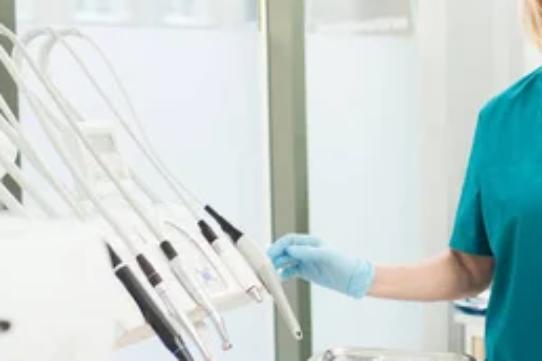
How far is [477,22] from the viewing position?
287cm

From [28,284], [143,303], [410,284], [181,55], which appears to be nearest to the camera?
[28,284]

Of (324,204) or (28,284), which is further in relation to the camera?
(324,204)

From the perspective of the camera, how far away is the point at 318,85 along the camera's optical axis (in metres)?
2.91

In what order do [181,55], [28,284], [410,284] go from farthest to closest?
[181,55]
[410,284]
[28,284]

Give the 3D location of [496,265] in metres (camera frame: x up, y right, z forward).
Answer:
(-0.13, 0.34, 1.63)

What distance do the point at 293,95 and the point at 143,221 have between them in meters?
1.48

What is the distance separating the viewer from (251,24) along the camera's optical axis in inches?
111

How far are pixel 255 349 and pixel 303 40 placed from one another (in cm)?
81

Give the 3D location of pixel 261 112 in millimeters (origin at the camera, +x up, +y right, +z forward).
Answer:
(176, -23, 2844)

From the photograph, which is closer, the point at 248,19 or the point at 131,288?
the point at 131,288

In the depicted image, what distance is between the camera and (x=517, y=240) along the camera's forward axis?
5.12 ft

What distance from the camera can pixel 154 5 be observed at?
8.75 feet

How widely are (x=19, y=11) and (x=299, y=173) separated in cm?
75

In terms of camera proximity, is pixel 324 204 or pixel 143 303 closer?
pixel 143 303

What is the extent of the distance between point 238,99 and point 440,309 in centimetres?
79

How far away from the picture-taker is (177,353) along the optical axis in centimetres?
113

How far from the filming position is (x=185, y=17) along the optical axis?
2.72 meters

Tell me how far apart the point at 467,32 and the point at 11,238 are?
238 cm

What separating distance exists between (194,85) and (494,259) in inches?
47.4

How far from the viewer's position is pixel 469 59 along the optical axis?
2.87 metres

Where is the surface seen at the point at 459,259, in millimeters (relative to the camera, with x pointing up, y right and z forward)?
(-130, 308, 1770)

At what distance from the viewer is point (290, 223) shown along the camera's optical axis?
2.73 meters
